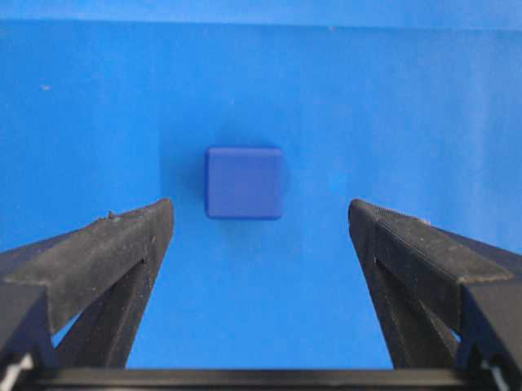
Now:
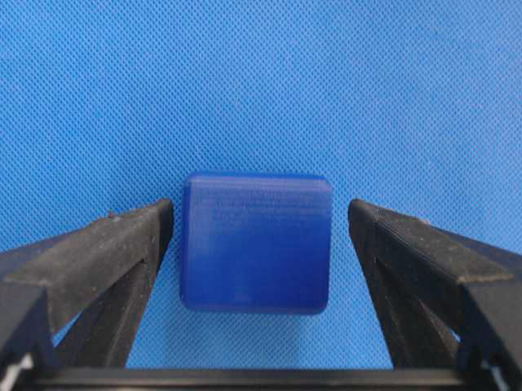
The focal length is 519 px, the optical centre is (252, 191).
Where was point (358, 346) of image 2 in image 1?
[306, 244]
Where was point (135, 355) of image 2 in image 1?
[177, 252]
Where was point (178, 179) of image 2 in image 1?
[199, 149]
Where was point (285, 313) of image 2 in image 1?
[260, 218]
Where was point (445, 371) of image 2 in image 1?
on the gripper
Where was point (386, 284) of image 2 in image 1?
on the gripper
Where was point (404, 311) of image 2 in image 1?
on the gripper
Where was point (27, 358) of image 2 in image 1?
on the gripper
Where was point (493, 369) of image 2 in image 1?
on the gripper
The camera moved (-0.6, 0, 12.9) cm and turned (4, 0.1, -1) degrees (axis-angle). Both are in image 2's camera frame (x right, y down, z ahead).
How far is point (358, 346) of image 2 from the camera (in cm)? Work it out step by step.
Same point in image 1: (306, 244)
Lens distortion: small
Without the rotation = (306, 244) rotated by (-4, -0.1, 1) degrees = (304, 282)
Parallax in y = 282 - 346 = -64 px
Pixels from centre = 282 - 191 = 91 px
Depth = (focal length * move down - pixels from centre * move ahead) / parallax = (519 * 0 - 91 * 12.9) / (-64) = (0 - 1173.9) / (-64) = -1173.9 / (-64) = 18.3 cm
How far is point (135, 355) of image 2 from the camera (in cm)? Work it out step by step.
Same point in image 1: (177, 252)
Lens distortion: small
Without the rotation = (177, 252) rotated by (-4, -0.1, 1) degrees = (174, 288)
Parallax in y = 288 - 355 = -67 px
Pixels from centre = 288 - 191 = 97 px
Depth = (focal length * move down - pixels from centre * move ahead) / parallax = (519 * 0 - 97 * 12.9) / (-67) = (0 - 1251.3) / (-67) = -1251.3 / (-67) = 18.7 cm
